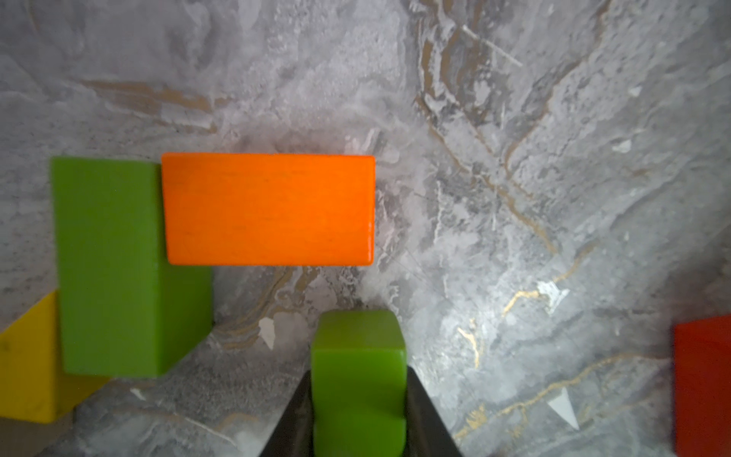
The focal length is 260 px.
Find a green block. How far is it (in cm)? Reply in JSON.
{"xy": [359, 346], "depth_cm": 7.7}
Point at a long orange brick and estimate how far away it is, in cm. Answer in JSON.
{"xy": [222, 219], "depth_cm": 7.0}
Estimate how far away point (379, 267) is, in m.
0.101
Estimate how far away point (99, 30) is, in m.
0.090
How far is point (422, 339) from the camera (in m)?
0.104
